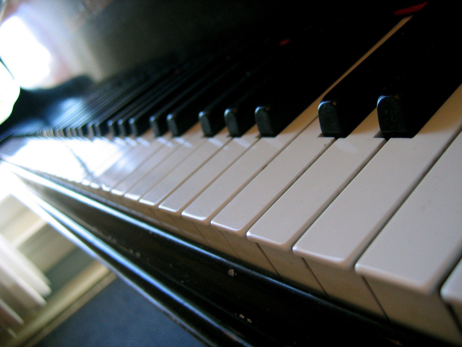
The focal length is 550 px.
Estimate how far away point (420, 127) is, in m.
0.173
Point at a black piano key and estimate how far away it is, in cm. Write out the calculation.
Pixel: (317, 70)
Edges: (257, 126), (385, 16)
Apparent size = √((385 − 257)² + (126 − 16)²) = 169 px
Real size ≈ 7.1 cm
Depth = focal length × real size ÷ apparent size = 550 × 7.1 ÷ 169 = 23.1 cm
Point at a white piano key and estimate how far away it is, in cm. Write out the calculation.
Pixel: (314, 201)
Edges: (273, 265), (374, 111)
Apparent size = √((374 − 273)² + (265 − 111)²) = 184 px
Real size ≈ 5.9 cm
Depth = focal length × real size ÷ apparent size = 550 × 5.9 ÷ 184 = 17.6 cm
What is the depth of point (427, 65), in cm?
17.9
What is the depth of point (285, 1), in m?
0.271
